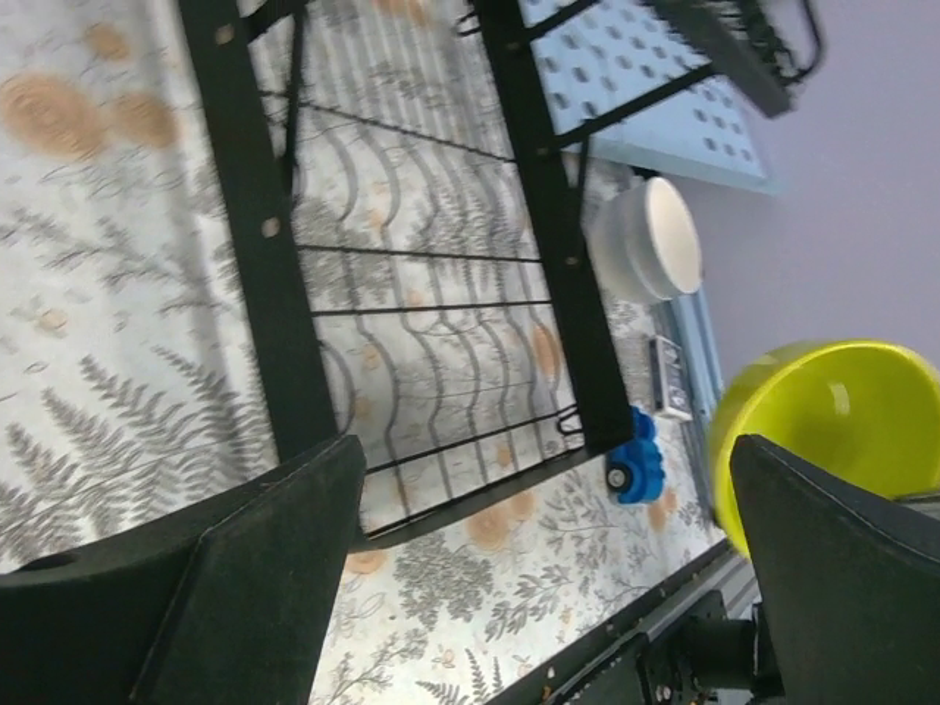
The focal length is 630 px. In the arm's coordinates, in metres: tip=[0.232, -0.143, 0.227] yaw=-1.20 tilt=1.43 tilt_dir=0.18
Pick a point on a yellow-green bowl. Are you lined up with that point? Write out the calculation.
Yellow-green bowl: at (843, 400)
Where the gripper would land if lowered vertically: (136, 538)
Gap right in the picture ≈ 0.185 m
Gap up in the picture ≈ 0.063 m
Picture right, in the arm's axes = (cos(yaw), sin(yaw)) = (cos(-1.20), sin(-1.20)) = (0.362, -0.932)
Picture up, in the arm's axes = (-sin(yaw), cos(yaw)) = (0.932, 0.362)
Move = gap right * picture right + gap up * picture up = 0.185 * (0.362, -0.932) + 0.063 * (0.932, 0.362) = (0.126, -0.150) m
Goal = tip + move = (0.232, -0.143) + (0.126, -0.150) = (0.358, -0.293) m
Distance to move = sqrt(0.126^2 + (-0.150)^2) = 0.196 m
Lined up (within 0.02 m)? 0.196 >= 0.02, so no
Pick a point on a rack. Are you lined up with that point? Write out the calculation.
Rack: at (403, 199)
Where the gripper would land if lowered vertically: (136, 538)
Gap right in the picture ≈ 0.106 m
Gap up in the picture ≈ 0.254 m
Picture right, in the arm's axes = (cos(yaw), sin(yaw)) = (cos(-1.20), sin(-1.20)) = (0.362, -0.932)
Picture up, in the arm's axes = (-sin(yaw), cos(yaw)) = (0.932, 0.362)
Move = gap right * picture right + gap up * picture up = 0.106 * (0.362, -0.932) + 0.254 * (0.932, 0.362) = (0.275, -0.007) m
Goal = tip + move = (0.232, -0.143) + (0.275, -0.007) = (0.507, -0.150) m
Distance to move = sqrt(0.275^2 + (-0.007)^2) = 0.275 m
Lined up (within 0.02 m)? 0.275 >= 0.02, so no
